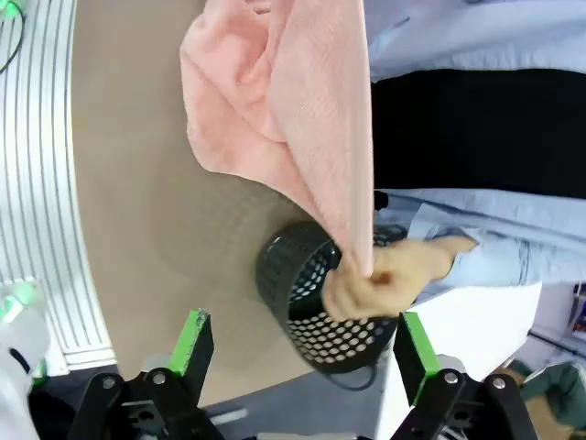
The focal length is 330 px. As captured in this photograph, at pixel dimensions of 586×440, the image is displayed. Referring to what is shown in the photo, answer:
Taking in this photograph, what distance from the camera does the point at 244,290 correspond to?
24.39 inches

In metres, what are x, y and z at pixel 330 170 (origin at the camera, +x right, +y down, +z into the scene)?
(0.035, -0.055, 0.322)

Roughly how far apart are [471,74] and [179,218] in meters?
0.57

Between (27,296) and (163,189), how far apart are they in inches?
16.26

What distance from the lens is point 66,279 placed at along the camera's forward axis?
0.59 meters

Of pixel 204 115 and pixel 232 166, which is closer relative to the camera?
pixel 204 115

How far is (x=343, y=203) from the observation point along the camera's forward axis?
309mm

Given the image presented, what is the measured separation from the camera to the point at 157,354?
56.2cm

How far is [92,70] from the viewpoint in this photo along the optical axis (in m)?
0.43

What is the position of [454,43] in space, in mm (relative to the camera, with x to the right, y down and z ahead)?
(275, -313, 463)

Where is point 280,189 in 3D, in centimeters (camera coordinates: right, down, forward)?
(-2.5, -6.6, 59.8)

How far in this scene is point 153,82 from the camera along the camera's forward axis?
1.583ft

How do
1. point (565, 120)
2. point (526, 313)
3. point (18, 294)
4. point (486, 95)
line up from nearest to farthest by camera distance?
point (565, 120) < point (486, 95) < point (18, 294) < point (526, 313)

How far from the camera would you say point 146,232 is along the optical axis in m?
0.52

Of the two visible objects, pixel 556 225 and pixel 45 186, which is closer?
pixel 556 225

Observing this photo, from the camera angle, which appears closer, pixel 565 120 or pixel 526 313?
pixel 565 120

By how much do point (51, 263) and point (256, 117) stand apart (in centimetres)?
52.4

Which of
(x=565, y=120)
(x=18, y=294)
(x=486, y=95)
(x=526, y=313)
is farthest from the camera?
(x=526, y=313)

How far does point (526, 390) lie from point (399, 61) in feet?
5.29

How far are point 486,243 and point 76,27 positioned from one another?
74.5 centimetres

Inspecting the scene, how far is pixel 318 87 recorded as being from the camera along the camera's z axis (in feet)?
1.05

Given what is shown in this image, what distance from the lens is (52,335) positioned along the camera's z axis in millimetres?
576

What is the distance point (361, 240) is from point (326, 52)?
0.611 ft
